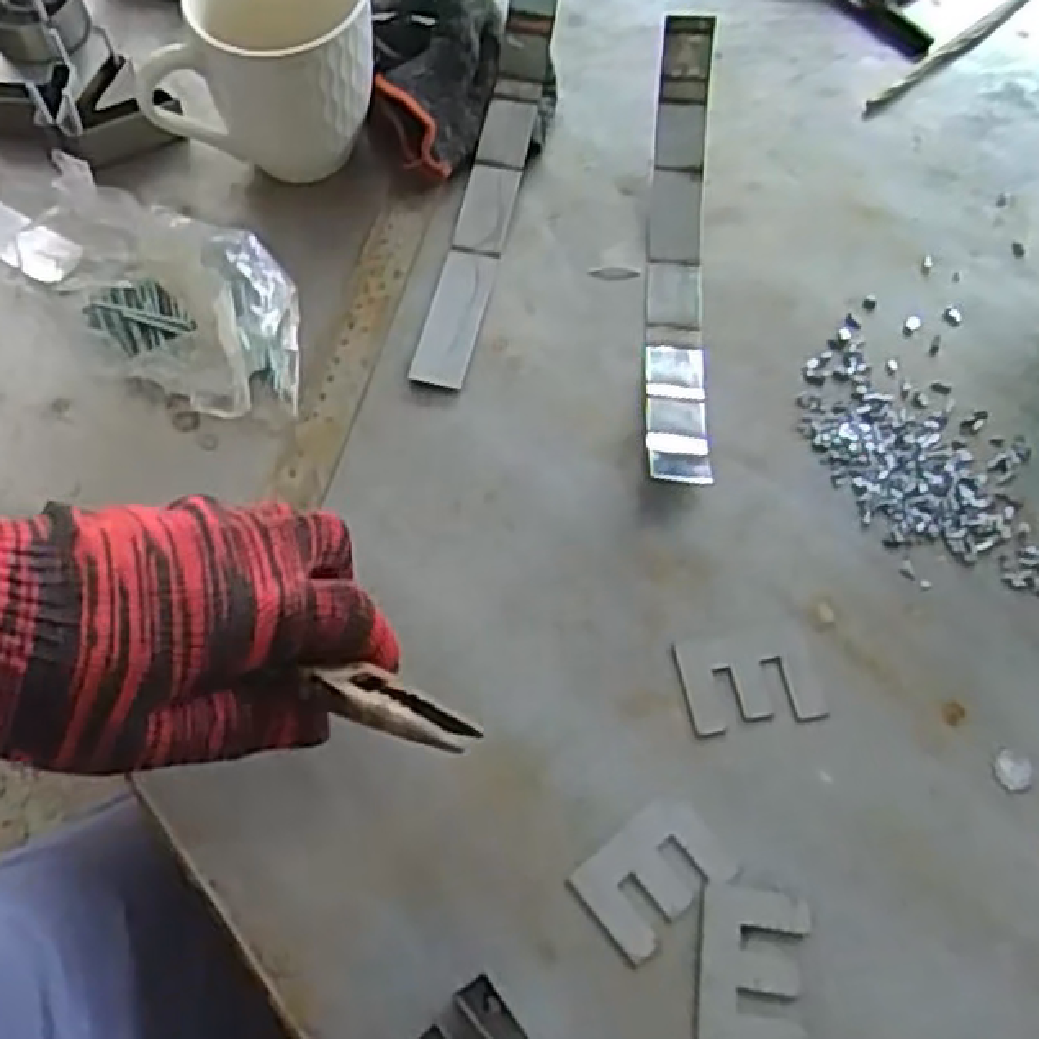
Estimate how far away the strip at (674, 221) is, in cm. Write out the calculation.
Edge pixels: (680, 15), (677, 486)
Real span ≈ 22.5 cm
Span in the image = √((680 - 677)² + (486 - 15)²) = 471 px
Focal length ≈ 1120 px
Depth = focal length × real span / span in the image = 1120 × 22.5 / 471 = 53.5 cm
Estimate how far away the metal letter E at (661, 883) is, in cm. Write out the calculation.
Edge pixels: (598, 926), (707, 828)
Real span ≈ 5.4 cm
Span in the image = √((707 - 598)² + (926 - 828)²) = 147 px
Depth = focal length × real span / span in the image = 1120 × 5.4 / 147 = 41.1 cm
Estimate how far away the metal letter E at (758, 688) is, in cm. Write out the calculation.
Edge pixels: (681, 692), (814, 670)
Real span ≈ 5.4 cm
Span in the image = √((814 - 681)² + (692 - 670)²) = 135 px
Depth = focal length × real span / span in the image = 1120 × 5.4 / 135 = 44.8 cm
